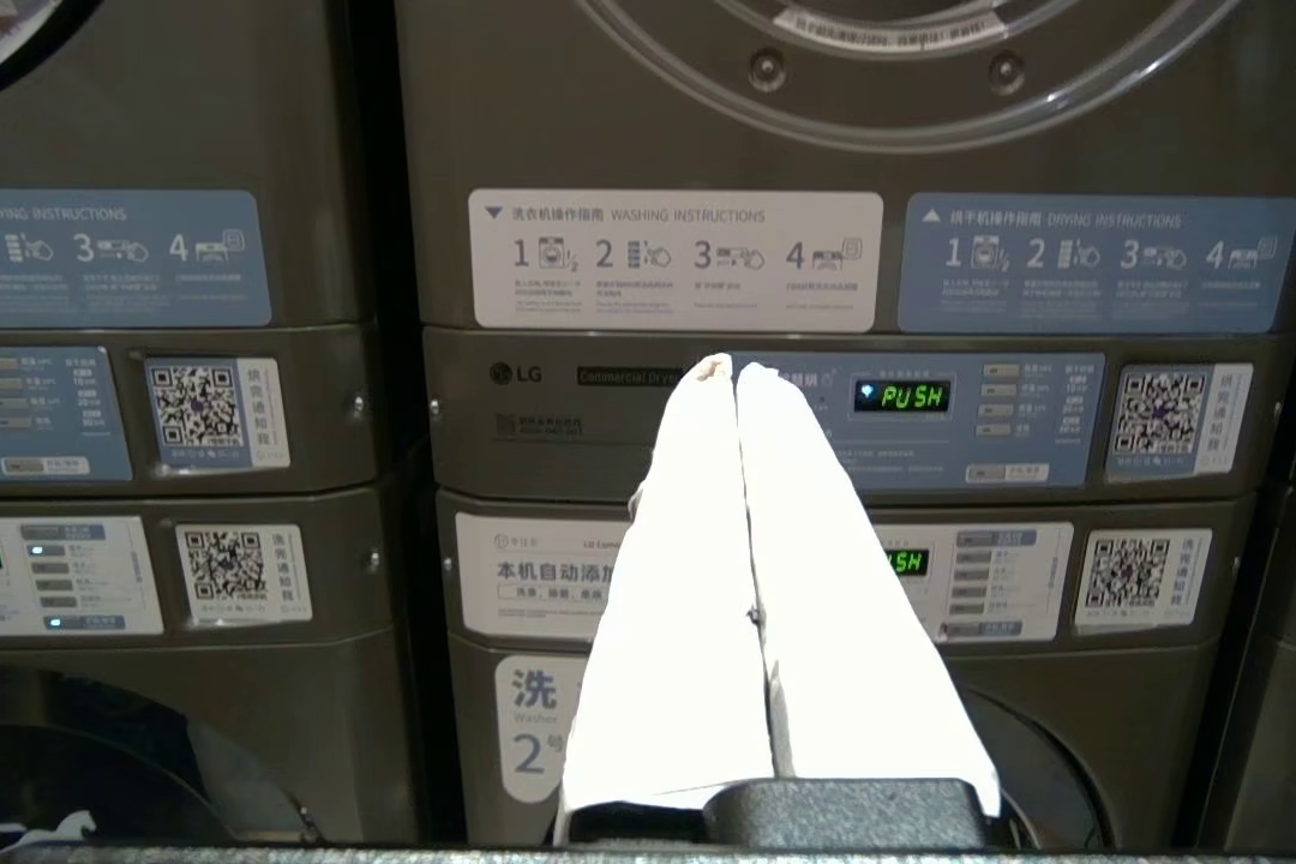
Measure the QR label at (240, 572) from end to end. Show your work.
True span ≈ 9.6 cm
Opposite edges: (185, 577), (305, 568)
Span in pixels = √((305 − 185)² + (577 − 568)²) = 120 px
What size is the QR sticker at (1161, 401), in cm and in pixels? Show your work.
True span ≈ 6.4 cm
Opposite edges: (1161, 372), (1161, 454)
Span in pixels = 454 − 372 = 82 px
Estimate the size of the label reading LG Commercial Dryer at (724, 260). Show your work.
True span ≈ 28.4 cm
Opposite edges: (472, 258), (877, 262)
Span in pixels = √((877 − 472)² + (262 − 258)²) = 405 px
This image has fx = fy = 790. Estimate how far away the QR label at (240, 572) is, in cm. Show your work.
Depth = focal length × true span ÷ span in pixels = 790 × 9.6 ÷ 120 = 63.2 cm
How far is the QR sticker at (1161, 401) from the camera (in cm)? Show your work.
Depth = focal length × true span ÷ span in pixels = 790 × 6.4 ÷ 82 = 61.7 cm
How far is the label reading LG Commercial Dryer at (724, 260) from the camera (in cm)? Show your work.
Depth = focal length × true span ÷ span in pixels = 790 × 28.4 ÷ 405 = 55.4 cm
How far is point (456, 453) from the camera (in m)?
0.606
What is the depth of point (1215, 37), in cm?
51.6
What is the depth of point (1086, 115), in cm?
52.6
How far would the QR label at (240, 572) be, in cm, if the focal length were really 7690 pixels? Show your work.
Depth = focal length × true span ÷ span in pixels = 7690 × 9.6 ÷ 120 = 615.2 cm
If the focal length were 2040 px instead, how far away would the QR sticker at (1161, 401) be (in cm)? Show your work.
Depth = focal length × true span ÷ span in pixels = 2040 × 6.4 ÷ 82 = 159.2 cm
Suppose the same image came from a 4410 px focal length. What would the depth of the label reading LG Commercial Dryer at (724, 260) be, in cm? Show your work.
Depth = focal length × true span ÷ span in pixels = 4410 × 28.4 ÷ 405 = 309.2 cm
